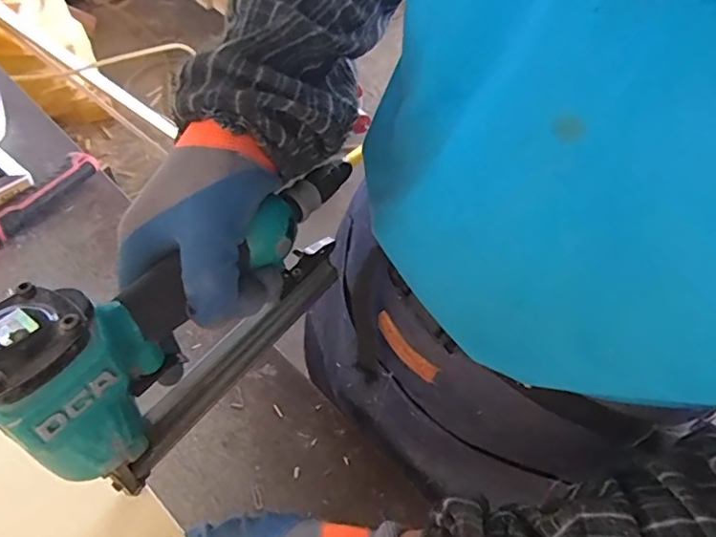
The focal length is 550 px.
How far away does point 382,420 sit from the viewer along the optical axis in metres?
0.53

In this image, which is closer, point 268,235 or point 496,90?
point 496,90

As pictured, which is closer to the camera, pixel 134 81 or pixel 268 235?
pixel 268 235

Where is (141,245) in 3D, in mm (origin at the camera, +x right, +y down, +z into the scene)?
(-119, -13, 299)

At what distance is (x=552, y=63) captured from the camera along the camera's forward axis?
21.9 centimetres

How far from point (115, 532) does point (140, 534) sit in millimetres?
15

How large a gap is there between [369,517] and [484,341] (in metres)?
0.25

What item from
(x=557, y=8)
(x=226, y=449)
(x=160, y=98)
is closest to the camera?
(x=557, y=8)

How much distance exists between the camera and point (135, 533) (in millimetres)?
344

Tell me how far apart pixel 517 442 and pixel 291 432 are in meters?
0.22

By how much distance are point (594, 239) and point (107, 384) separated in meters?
0.24

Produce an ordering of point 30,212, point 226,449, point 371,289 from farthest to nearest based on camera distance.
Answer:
point 30,212 → point 226,449 → point 371,289

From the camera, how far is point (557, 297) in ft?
0.92

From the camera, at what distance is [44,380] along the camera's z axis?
0.23 m

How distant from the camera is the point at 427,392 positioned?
1.366 ft

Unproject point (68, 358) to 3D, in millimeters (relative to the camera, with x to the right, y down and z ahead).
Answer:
(-127, 40, 239)

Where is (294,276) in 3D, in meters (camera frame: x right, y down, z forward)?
(-0.048, 0.006, 0.413)

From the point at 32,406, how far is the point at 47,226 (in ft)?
1.56

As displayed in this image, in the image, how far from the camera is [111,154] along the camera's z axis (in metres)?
1.81

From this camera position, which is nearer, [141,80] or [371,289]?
[371,289]

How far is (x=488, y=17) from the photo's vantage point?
24.4 cm

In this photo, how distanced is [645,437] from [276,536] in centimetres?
24.3

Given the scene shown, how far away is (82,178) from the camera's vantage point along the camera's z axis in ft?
2.23
